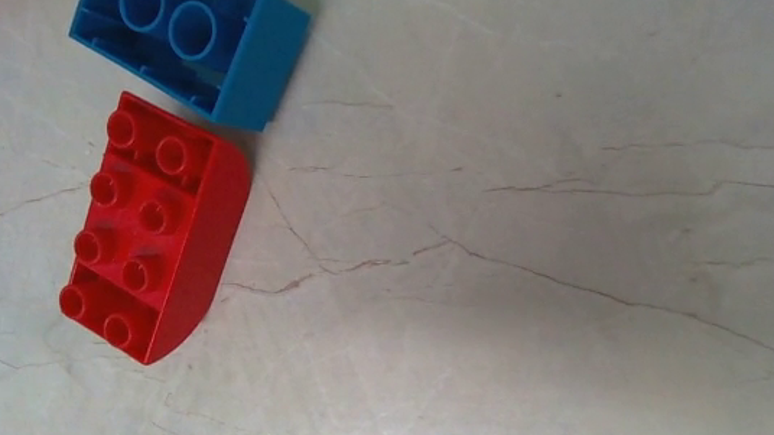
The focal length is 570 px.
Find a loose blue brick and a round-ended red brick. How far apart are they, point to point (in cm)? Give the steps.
Loose blue brick: at (192, 25), depth ≈ 13.2 cm
Round-ended red brick: at (149, 227), depth ≈ 13.9 cm
Offset across the image ≈ 4.9 cm
Depth offset = 13.9 − 13.2 = 0.7 cm
Straight-line distance = √(offset across the image² + depth offset²) = √(4.9² + 0.7²) = 4.9 cm
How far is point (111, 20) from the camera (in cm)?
13.9
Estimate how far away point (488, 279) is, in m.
0.138
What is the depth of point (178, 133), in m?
0.138
